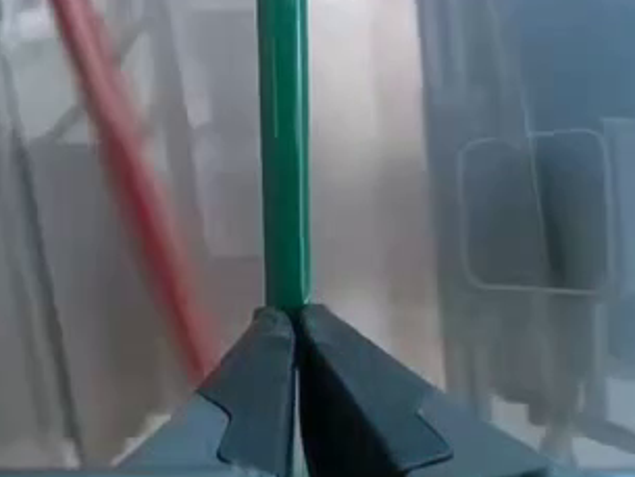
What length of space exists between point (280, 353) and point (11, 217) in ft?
0.240

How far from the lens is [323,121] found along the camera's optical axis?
18.1 centimetres

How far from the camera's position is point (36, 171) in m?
0.133

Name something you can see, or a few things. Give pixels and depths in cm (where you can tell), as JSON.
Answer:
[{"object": "red pencil", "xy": [84, 67], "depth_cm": 14.0}, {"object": "green pencil", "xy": [280, 67]}]

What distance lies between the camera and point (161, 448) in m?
0.062

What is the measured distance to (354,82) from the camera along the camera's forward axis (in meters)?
0.187

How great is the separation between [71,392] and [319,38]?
109 mm

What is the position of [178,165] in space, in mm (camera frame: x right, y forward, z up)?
(-33, 155, 17)

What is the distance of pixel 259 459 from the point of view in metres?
0.061

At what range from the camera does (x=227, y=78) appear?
0.164 m

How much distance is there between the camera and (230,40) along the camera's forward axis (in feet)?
0.540

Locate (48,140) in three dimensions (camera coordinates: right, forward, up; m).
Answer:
(-0.056, 0.135, 0.021)

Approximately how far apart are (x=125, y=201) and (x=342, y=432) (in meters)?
0.087

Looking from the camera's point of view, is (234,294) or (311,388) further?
(234,294)

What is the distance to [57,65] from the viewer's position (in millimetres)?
136

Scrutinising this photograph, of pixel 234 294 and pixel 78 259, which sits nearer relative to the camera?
pixel 78 259

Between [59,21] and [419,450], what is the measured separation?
116 millimetres
